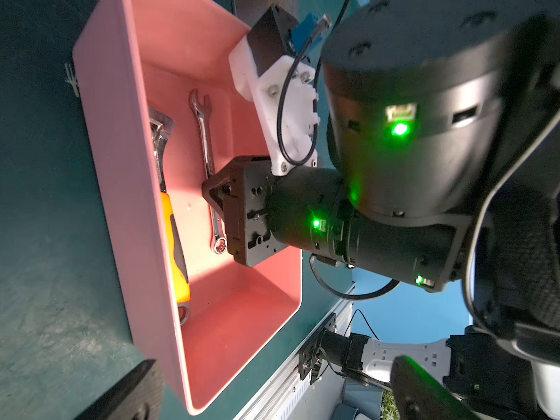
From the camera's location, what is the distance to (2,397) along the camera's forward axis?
0.132m

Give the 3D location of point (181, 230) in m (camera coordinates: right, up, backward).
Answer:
(-0.091, -0.018, -0.216)

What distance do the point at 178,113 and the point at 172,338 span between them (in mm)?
165

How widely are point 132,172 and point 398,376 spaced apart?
0.491ft

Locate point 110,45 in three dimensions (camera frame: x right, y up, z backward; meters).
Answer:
(-0.080, 0.073, -0.113)

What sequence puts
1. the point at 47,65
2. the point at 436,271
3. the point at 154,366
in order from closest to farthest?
the point at 154,366 < the point at 436,271 < the point at 47,65

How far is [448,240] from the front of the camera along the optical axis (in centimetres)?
10.7

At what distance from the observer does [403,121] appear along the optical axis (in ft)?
0.225

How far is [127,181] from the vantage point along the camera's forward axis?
132mm

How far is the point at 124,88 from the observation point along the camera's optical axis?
0.113 metres

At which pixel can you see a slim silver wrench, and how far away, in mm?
(205, 145), 228 mm

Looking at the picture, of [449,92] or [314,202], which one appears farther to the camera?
[314,202]

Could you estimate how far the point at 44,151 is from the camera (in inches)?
5.48

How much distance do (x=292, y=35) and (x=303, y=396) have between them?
2.038 ft

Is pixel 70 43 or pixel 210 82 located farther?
pixel 210 82

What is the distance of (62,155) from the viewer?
5.75 inches

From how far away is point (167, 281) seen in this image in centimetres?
12.4

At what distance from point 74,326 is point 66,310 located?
1.2 centimetres

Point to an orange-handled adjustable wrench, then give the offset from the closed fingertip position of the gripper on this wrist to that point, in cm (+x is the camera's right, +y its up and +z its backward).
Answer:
[173, 225], offset (-9.0, 4.1, -10.5)
